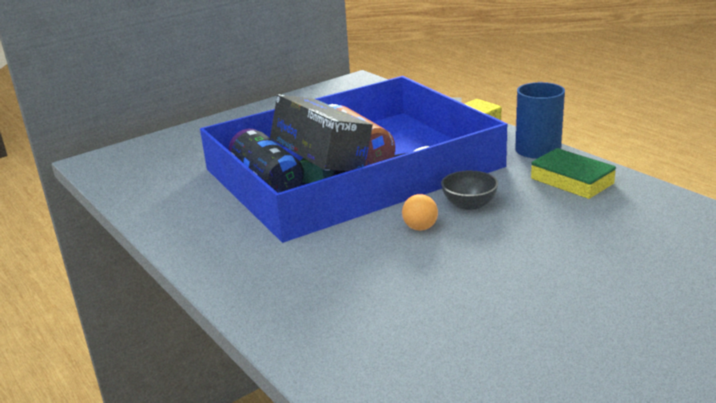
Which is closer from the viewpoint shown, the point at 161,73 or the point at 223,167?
the point at 223,167

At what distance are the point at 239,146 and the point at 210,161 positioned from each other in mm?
73

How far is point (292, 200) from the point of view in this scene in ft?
3.499

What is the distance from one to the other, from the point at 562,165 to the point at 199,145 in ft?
2.116

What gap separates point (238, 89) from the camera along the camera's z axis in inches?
64.44

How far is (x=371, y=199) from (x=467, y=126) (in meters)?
0.266

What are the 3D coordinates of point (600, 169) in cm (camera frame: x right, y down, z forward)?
(36.0, -4.7, 115.7)

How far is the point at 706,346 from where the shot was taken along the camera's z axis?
32.89 inches

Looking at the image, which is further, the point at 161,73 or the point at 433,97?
the point at 161,73

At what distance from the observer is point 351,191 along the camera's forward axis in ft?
3.650

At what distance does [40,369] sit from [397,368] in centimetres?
156.8

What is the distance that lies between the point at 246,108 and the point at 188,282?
627mm

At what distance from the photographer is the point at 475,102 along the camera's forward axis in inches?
55.84

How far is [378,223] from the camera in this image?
1117mm

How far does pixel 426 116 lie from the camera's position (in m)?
1.412

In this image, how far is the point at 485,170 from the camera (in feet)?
4.045

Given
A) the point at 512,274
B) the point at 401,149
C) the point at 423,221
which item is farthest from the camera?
the point at 401,149

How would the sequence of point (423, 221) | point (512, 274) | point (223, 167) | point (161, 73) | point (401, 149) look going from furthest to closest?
1. point (161, 73)
2. point (401, 149)
3. point (223, 167)
4. point (423, 221)
5. point (512, 274)

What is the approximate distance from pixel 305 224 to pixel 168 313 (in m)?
0.753

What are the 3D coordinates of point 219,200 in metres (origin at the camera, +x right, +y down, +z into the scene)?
(-0.216, -0.002, 1.214)

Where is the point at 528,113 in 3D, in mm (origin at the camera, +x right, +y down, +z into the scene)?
(273, -140, 1244)

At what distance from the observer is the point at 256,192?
1.119 m

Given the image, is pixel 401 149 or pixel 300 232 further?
pixel 401 149
